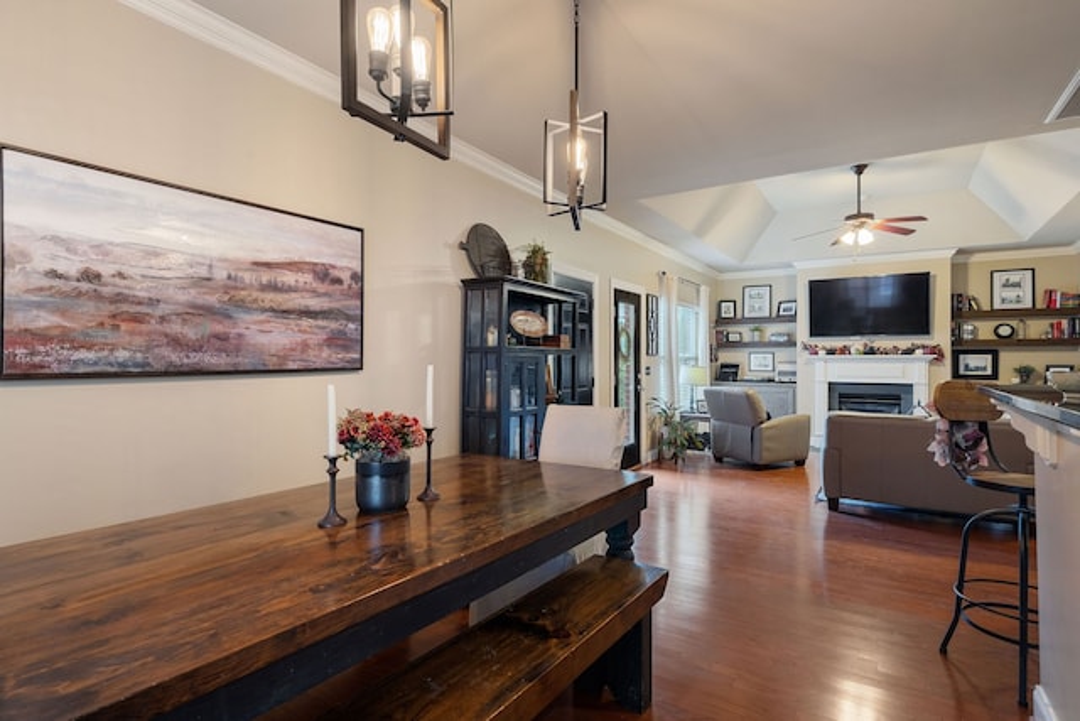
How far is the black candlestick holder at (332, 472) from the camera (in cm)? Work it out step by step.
Opposite edges: (331, 455), (331, 528)
Real size ≈ 20.1 cm
Apparent size = 528 - 455 = 73 px
Focal length ≈ 560 px
Depth = focal length * real size / apparent size = 560 * 20.1 / 73 = 154.2 cm
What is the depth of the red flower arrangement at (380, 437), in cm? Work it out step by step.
Opposite edges: (337, 432), (424, 438)
Real size ≈ 26.0 cm
Apparent size = sqrt((424 - 337)^2 + (438 - 432)^2) = 87 px
Depth = focal length * real size / apparent size = 560 * 26.0 / 87 = 167.4 cm
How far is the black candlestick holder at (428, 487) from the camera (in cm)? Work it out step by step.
Opposite edges: (428, 427), (428, 503)
Real size ≈ 25.3 cm
Apparent size = 503 - 427 = 76 px
Depth = focal length * real size / apparent size = 560 * 25.3 / 76 = 186.4 cm
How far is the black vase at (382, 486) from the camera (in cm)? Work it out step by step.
Opposite edges: (382, 460), (382, 513)
Real size ≈ 15.9 cm
Apparent size = 513 - 460 = 53 px
Depth = focal length * real size / apparent size = 560 * 15.9 / 53 = 168.0 cm
